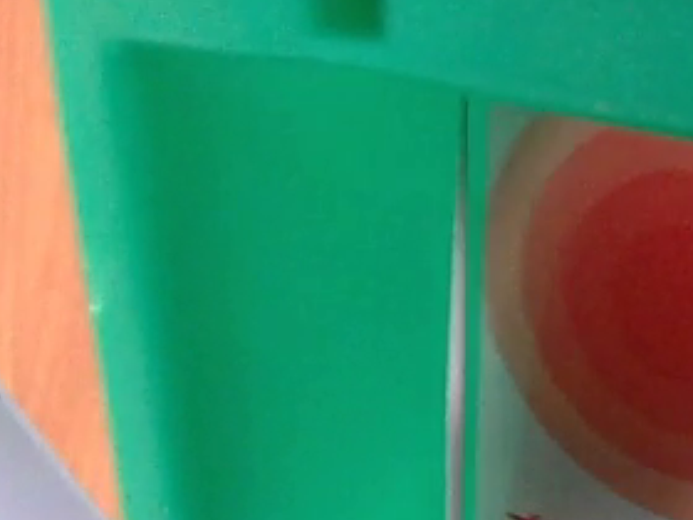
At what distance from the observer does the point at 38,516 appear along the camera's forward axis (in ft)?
1.225

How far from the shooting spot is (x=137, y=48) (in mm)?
77

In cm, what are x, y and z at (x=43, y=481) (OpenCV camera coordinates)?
(-11.6, 8.6, 38.5)

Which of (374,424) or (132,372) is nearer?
(132,372)

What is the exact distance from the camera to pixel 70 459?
29.8 centimetres

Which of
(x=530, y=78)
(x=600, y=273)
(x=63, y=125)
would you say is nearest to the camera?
(x=530, y=78)

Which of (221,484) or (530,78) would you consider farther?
(221,484)

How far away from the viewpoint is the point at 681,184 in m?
0.095

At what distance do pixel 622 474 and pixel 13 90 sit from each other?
19.5 cm

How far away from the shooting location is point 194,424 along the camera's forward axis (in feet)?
0.301

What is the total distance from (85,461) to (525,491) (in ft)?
0.653

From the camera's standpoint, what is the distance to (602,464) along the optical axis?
0.113m

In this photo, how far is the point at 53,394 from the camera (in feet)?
0.959

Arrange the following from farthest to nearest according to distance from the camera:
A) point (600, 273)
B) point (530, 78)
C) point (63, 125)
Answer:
point (600, 273) > point (63, 125) > point (530, 78)

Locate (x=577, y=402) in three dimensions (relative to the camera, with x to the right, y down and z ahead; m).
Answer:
(0.028, 0.017, 0.112)

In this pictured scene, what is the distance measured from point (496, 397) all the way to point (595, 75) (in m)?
0.078

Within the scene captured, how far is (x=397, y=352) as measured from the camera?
0.361 feet

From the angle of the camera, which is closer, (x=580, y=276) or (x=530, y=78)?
(x=530, y=78)

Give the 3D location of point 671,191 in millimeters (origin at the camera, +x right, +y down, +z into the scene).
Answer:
(33, -7, 96)

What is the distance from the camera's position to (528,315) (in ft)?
0.373

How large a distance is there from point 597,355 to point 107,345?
5.4cm
